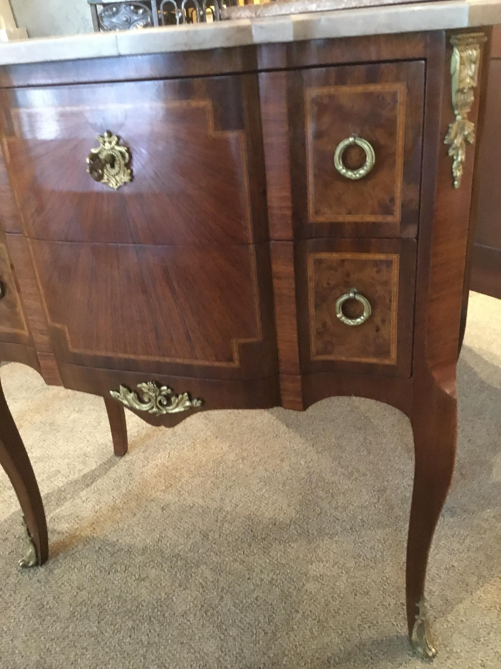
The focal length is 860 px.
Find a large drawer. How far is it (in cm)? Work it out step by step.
Position in the image: (159, 306)
Edges: (41, 292), (273, 324)
Apparent size = sqrt((273 - 41)^2 + (324 - 292)^2) = 234 px
True size: about 32.3 cm
Depth = focal length * true size / apparent size = 860 * 32.3 / 234 = 118.7 cm
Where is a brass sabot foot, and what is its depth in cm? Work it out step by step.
Position in the image: (423, 633)
Edges: (419, 599), (425, 659)
Apparent size = sqrt((425 - 419)^2 + (659 - 599)^2) = 60 px
True size: about 9.2 cm
Depth = focal length * true size / apparent size = 860 * 9.2 / 60 = 131.9 cm
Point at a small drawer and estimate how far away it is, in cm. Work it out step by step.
Position in the image: (331, 154)
Edges: (328, 236), (360, 65)
Apparent size = sqrt((360 - 328)^2 + (236 - 65)^2) = 174 px
True size: about 21.2 cm
Depth = focal length * true size / apparent size = 860 * 21.2 / 174 = 104.8 cm
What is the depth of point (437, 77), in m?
0.988
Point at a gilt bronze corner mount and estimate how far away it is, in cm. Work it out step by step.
Position in the image: (462, 97)
Edges: (455, 187), (469, 33)
Apparent size = sqrt((469 - 455)^2 + (187 - 33)^2) = 155 px
True size: about 17.8 cm
Depth = focal length * true size / apparent size = 860 * 17.8 / 155 = 98.8 cm
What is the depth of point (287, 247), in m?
1.112
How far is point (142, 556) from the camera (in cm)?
156.2
